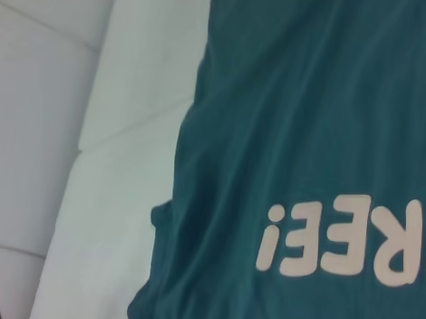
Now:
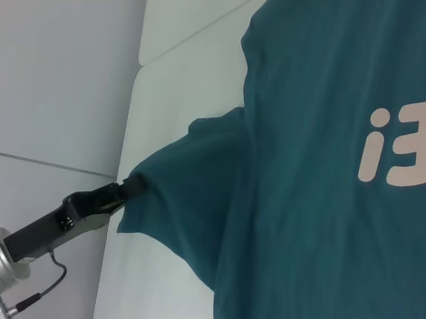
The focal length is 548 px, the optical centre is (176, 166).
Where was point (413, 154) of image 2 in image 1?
[302, 247]
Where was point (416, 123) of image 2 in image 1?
[305, 220]
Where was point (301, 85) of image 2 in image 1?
[215, 179]
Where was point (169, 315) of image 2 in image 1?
out of view
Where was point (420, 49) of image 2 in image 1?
[310, 155]
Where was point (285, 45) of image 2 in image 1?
[205, 142]
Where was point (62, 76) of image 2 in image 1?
[1, 154]
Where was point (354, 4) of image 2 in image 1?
[262, 112]
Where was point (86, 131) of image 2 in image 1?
[19, 210]
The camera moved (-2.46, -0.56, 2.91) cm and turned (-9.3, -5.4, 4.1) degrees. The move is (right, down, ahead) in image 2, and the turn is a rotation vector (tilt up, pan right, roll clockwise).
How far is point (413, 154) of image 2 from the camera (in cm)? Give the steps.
Same point in image 1: (302, 247)
Lens distortion: small
With the camera's turn undone = (302, 247) rotated by (9.3, 5.4, -4.1) degrees = (359, 147)
Disparity in x = 359 - 413 = -54 px
Pixels from centre = 359 - 176 = 183 px
Depth = (focal length * move right - pixels from centre * move ahead) / disparity = (548 * (-2.46) - 183 * 2.91) / (-54) = (-1348.08 - 532.53) / (-54) = -1880.61 / (-54) = 34.8 cm
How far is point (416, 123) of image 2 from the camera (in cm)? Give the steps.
Same point in image 1: (305, 220)
Lens distortion: small
With the camera's turn undone = (305, 220) rotated by (9.3, 5.4, -4.1) degrees = (361, 120)
Disparity in x = 361 - 416 = -55 px
Pixels from centre = 361 - 176 = 185 px
Depth = (focal length * move right - pixels from centre * move ahead) / disparity = (548 * (-2.46) - 185 * 2.91) / (-55) = (-1348.08 - 538.35) / (-55) = -1886.43 / (-55) = 34.3 cm
